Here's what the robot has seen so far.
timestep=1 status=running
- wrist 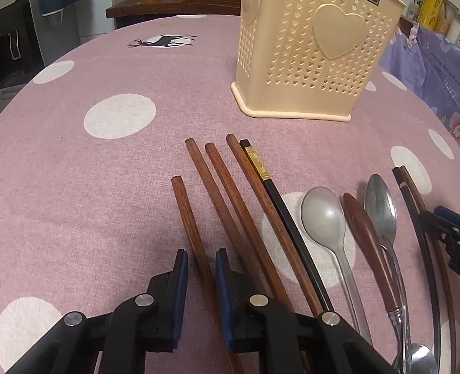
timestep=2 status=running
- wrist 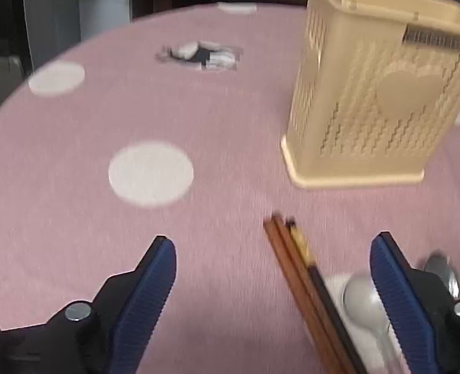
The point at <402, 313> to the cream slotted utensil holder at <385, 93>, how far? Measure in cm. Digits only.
18.6
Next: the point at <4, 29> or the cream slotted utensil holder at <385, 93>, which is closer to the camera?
cream slotted utensil holder at <385, 93>
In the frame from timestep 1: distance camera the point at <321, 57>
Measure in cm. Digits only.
16.8
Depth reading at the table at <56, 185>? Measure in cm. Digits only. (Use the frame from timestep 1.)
14.2
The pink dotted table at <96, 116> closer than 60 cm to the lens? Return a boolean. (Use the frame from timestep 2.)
true
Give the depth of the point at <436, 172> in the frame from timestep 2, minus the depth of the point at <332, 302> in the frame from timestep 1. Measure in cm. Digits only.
19.6
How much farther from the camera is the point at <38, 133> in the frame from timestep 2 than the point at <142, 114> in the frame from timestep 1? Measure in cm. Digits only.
11.6
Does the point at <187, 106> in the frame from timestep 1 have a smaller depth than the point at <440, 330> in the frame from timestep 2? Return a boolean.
false
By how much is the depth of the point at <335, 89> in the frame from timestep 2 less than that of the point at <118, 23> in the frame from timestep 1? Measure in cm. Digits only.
40.5
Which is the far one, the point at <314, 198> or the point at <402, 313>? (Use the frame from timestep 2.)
point at <314, 198>
